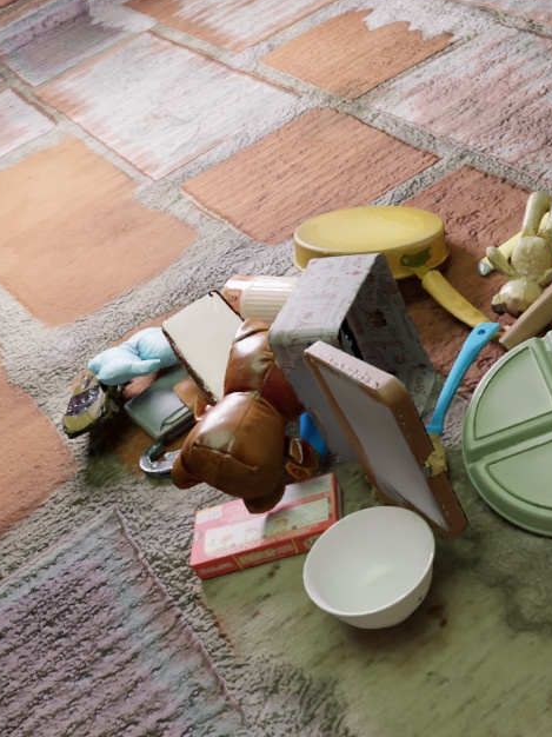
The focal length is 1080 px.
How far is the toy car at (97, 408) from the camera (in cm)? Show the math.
Edge pixels: (95, 373), (69, 438)
True size ≈ 8.5 cm
Size in pixels = √((95 − 69)² + (438 − 373)²) = 70 px
Depth = focal length × true size ÷ size in pixels = 1080 × 8.5 ÷ 70 = 131.1 cm
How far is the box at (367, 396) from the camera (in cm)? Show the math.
Edge pixels: (320, 258), (445, 536)
True size ≈ 27.9 cm
Size in pixels = √((445 − 320)² + (536 − 258)²) = 305 px
Depth = focal length × true size ÷ size in pixels = 1080 × 27.9 ÷ 305 = 98.8 cm
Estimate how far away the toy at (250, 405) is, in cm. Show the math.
Edge pixels: (262, 322), (183, 489)
True size ≈ 18.6 cm
Size in pixels = √((262 − 183)² + (489 − 322)²) = 185 px
Depth = focal length × true size ÷ size in pixels = 1080 × 18.6 ÷ 185 = 108.6 cm
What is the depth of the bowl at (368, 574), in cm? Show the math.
Edge pixels: (303, 567), (433, 567)
True size ≈ 11.3 cm
Size in pixels = 433 − 303 = 130 px
Depth = focal length × true size ÷ size in pixels = 1080 × 11.3 ÷ 130 = 93.9 cm
